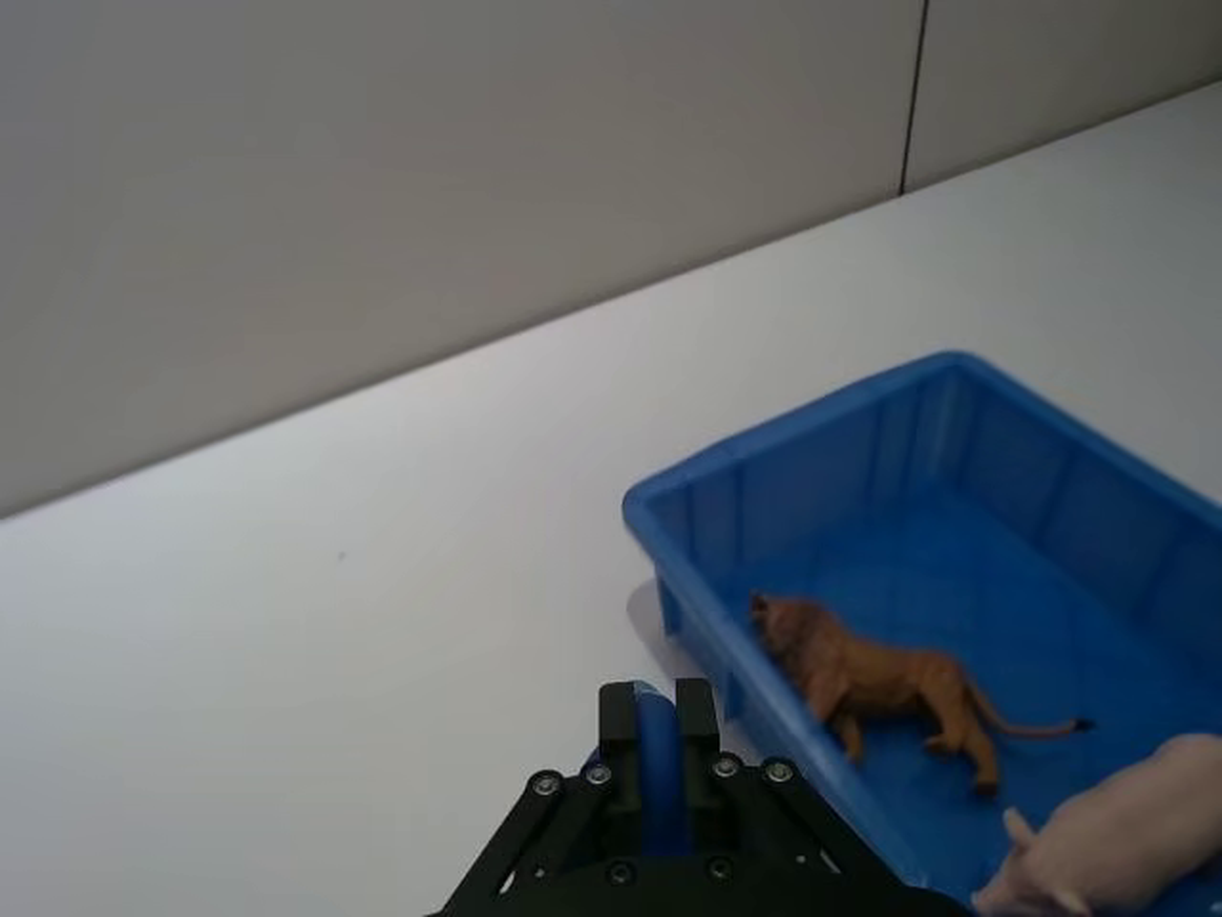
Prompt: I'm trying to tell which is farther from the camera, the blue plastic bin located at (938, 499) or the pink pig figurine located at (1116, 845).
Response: The blue plastic bin.

